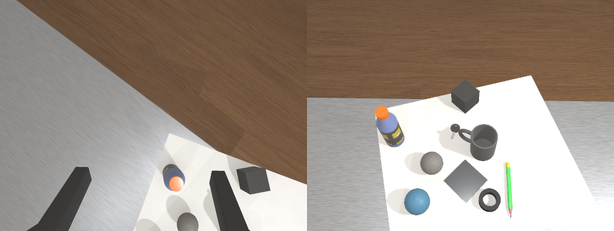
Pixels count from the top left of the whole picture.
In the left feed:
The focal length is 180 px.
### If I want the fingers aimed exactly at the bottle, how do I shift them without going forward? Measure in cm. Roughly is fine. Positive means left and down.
-2, 20

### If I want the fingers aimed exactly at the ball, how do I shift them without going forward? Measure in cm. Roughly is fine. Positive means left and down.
-6, 36

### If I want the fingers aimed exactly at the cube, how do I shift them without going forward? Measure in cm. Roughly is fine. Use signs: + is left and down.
-24, 28

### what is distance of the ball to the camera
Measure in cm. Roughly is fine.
46

